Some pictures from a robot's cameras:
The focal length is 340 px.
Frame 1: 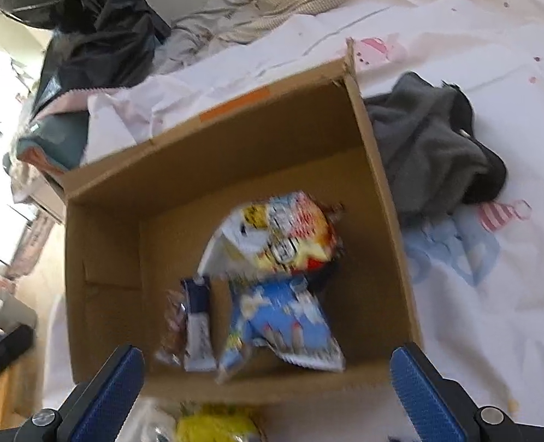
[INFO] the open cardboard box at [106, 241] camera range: 324 millimetres
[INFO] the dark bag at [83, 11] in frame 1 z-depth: 771 millimetres
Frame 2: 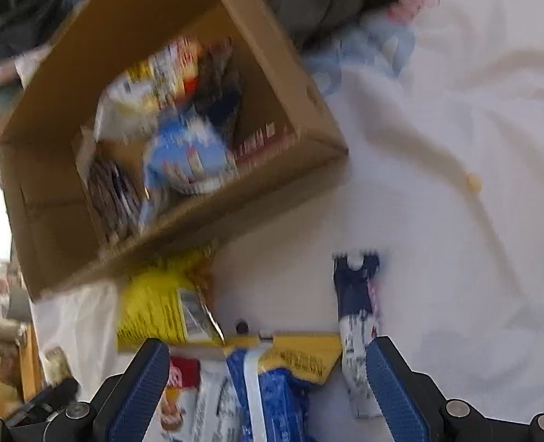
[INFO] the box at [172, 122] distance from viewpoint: 213 millimetres
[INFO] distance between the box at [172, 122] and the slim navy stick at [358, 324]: 170 millimetres
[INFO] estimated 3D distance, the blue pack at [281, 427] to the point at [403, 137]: 175 millimetres
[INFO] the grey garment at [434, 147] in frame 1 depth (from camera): 256 millimetres
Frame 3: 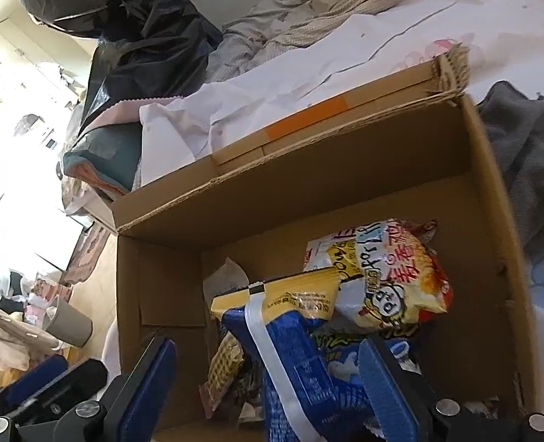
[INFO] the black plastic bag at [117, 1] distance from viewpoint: 778 millimetres
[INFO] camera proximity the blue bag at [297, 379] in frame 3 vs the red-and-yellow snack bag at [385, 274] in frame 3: the blue bag
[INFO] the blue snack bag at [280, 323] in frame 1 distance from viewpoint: 216 millimetres
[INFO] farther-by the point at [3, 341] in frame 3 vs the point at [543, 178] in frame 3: 844 millimetres
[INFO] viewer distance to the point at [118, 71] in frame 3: 664 millimetres
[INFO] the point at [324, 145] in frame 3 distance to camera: 180 millimetres
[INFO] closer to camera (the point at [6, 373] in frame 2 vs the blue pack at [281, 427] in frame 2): the blue pack at [281, 427] in frame 2
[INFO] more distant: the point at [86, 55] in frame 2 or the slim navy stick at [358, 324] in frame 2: the point at [86, 55] in frame 2
